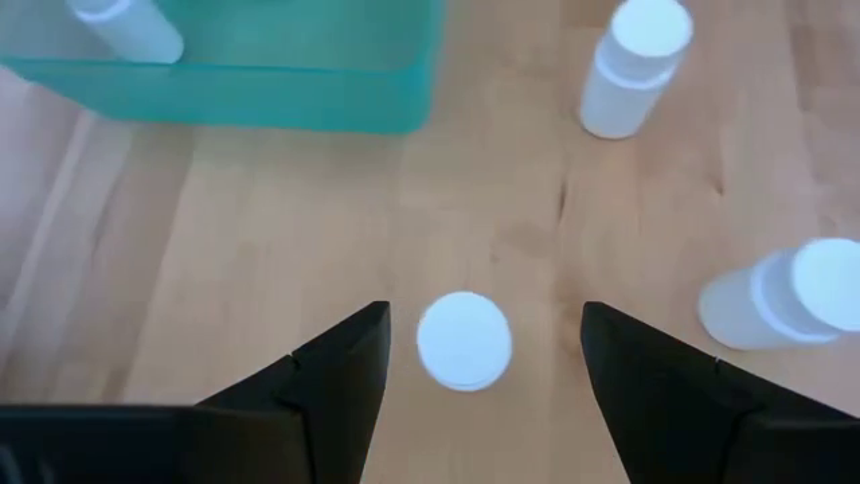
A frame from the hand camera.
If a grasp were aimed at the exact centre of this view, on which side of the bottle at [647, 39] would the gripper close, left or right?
Left
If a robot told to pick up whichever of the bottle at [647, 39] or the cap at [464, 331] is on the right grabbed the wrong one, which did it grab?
The cap
